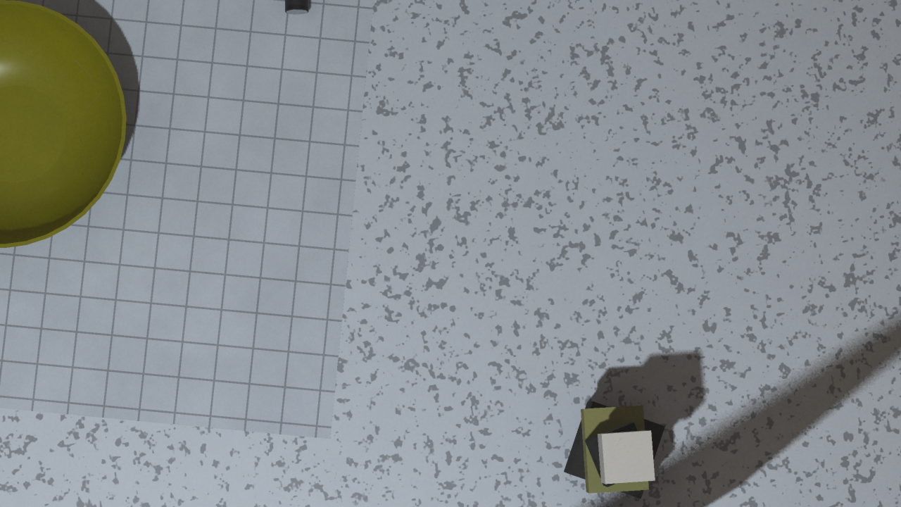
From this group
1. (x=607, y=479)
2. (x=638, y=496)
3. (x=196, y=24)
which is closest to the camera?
(x=607, y=479)

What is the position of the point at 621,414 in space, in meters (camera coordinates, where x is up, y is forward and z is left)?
(-0.116, 1.342, -0.123)

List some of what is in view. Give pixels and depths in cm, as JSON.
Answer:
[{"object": "cube", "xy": [626, 457], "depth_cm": 127.1}]

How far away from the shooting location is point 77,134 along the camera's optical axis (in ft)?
4.720

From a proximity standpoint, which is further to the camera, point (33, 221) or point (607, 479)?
point (33, 221)

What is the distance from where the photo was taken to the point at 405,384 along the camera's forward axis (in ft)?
4.684

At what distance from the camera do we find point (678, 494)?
55.93 inches

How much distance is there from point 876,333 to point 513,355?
11.03 inches

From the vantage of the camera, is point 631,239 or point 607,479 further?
point 631,239

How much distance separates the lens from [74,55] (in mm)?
1425

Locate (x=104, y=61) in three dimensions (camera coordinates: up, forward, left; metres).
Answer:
(0.144, 1.398, 0.260)

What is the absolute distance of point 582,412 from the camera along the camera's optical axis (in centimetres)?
135.5

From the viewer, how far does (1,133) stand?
1440 mm

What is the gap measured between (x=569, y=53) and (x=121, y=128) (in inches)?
13.78

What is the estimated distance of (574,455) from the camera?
1368 mm

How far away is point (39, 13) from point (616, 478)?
1.825 feet

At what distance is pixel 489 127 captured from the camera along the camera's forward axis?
1446 mm

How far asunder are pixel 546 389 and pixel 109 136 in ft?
1.266
